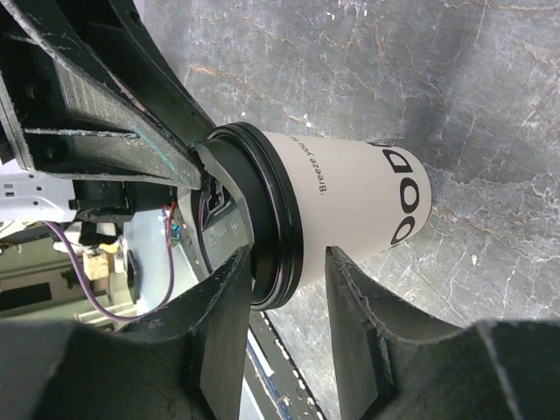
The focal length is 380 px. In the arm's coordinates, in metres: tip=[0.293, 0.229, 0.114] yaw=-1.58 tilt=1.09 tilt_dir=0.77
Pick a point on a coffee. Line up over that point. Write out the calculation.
Coffee: pixel (353, 197)
Spot straight below the gripper: (289, 253)
Error right in the image ~ -0.005 m, ignoring height (the point only appears right of the landing spot because of the viewpoint)
Error up in the image ~ 0.018 m
Image right, in the arm's axes = (cos(yaw), sin(yaw)) = (cos(-1.58), sin(-1.58)) = (-0.009, -1.000)
Image up, in the arm's axes = (-sin(yaw), cos(yaw)) = (1.000, -0.009)
Move = error right * image right + error up * image up = -0.005 * (-0.009, -1.000) + 0.018 * (1.000, -0.009) = (0.018, 0.005) m
New position = tip + move = (0.293, 0.229) + (0.018, 0.005) = (0.311, 0.234) m
Length of the move = sqrt(0.018**2 + 0.005**2) = 0.019 m
Lined up already (within 0.02 m)? 0.019 < 0.02, so yes
